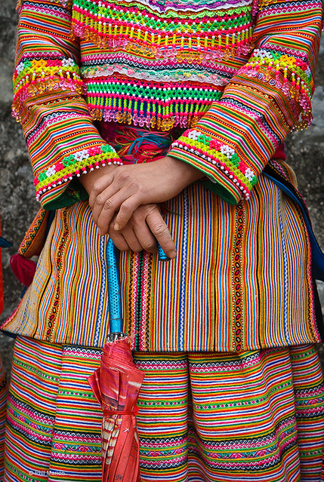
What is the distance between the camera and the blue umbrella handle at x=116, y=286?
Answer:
133.2 cm
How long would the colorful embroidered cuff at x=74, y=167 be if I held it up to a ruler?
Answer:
13.6 cm
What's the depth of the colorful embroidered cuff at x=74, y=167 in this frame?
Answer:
130.9 cm
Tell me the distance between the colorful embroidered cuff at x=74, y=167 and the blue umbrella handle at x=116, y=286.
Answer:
19.8 cm
